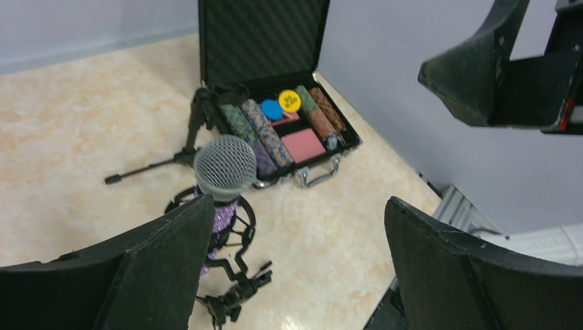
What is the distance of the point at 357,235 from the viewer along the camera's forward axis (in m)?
0.601

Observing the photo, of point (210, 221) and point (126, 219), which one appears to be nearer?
point (210, 221)

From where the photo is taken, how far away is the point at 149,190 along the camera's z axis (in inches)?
18.90

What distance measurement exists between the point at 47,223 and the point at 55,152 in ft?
0.378

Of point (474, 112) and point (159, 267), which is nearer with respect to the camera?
point (159, 267)

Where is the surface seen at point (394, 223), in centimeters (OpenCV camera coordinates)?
(4.4, 2.6, 13.1)

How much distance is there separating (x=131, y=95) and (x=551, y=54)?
600 mm

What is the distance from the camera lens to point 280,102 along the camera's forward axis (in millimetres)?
663

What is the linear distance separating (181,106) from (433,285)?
584 millimetres

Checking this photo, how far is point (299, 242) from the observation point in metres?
0.541

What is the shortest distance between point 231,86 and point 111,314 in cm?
36.7

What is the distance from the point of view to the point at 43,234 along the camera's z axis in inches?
15.50

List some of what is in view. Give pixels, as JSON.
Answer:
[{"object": "silver mesh grille", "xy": [225, 168]}]

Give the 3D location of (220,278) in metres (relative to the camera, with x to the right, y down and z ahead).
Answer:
(-0.117, 0.174, 0.456)

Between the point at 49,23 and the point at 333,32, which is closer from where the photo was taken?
the point at 49,23

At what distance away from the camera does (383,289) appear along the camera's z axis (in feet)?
1.844

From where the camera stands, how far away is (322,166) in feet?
2.147

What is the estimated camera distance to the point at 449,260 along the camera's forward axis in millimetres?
83
